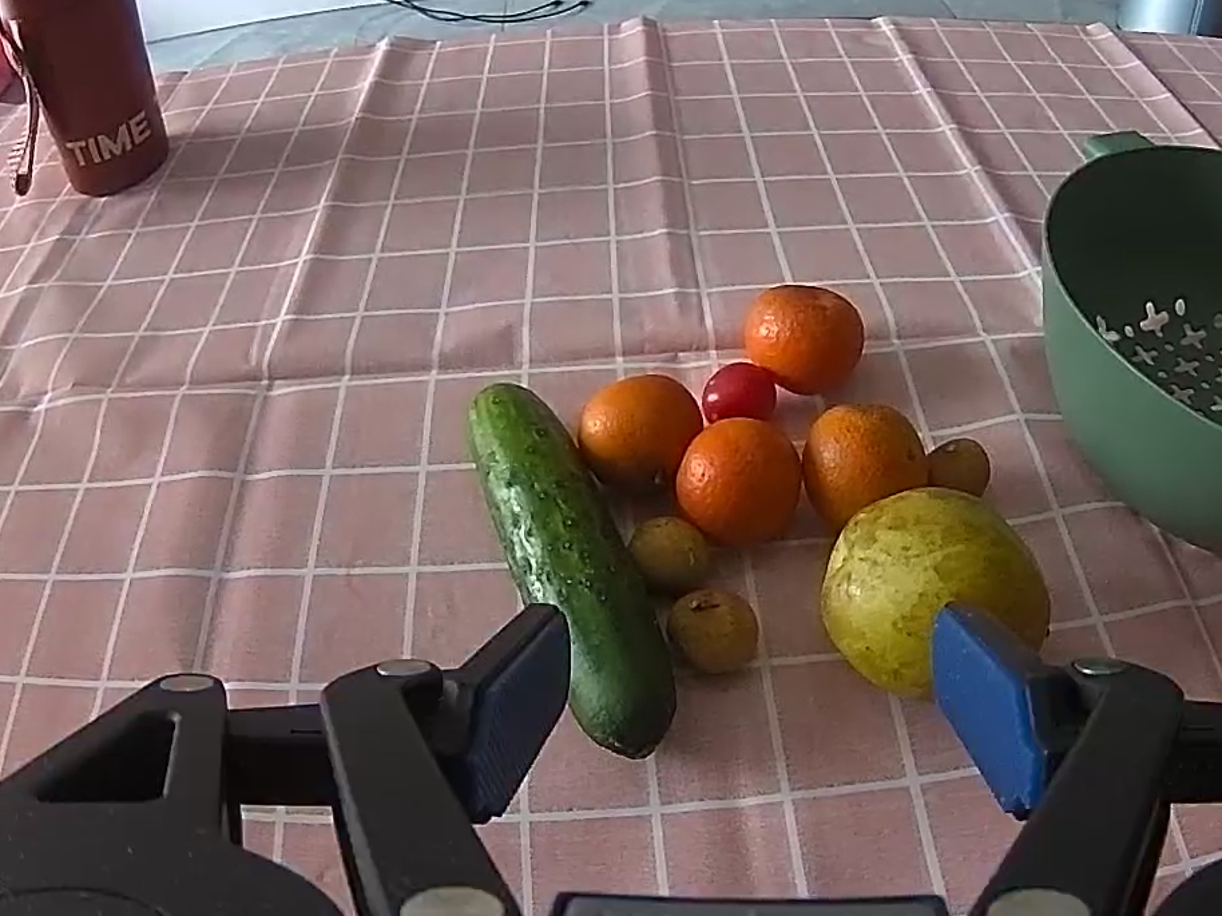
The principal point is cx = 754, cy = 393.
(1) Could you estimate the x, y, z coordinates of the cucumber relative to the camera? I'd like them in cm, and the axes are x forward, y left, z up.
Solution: (29.3, 5.4, -5.1)
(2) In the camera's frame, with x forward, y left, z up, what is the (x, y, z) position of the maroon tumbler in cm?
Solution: (43.8, 36.6, 18.2)
